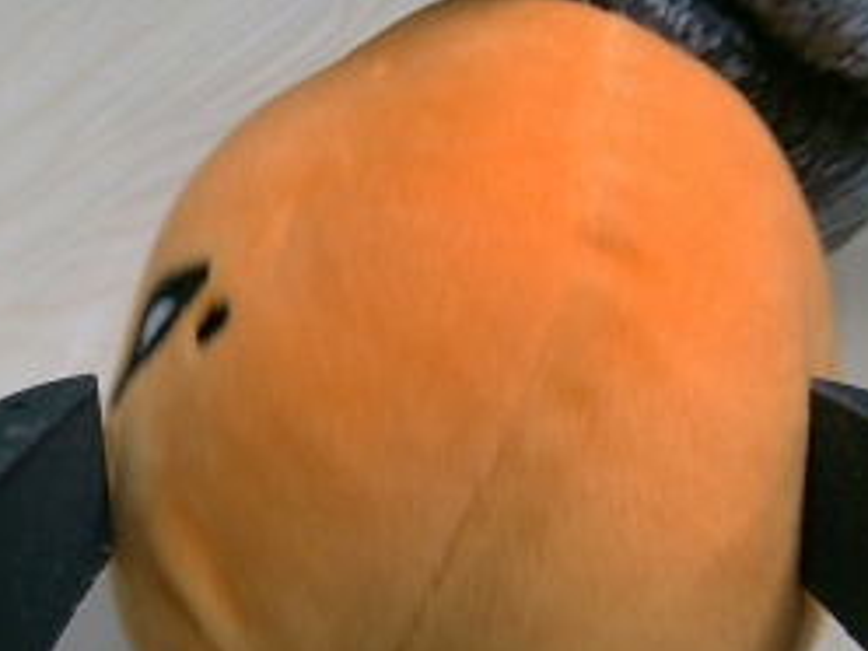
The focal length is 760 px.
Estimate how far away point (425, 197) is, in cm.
7.6
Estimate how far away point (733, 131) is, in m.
0.085
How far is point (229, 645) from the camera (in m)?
0.077
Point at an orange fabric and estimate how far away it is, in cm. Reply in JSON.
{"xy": [460, 470], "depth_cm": 7.0}
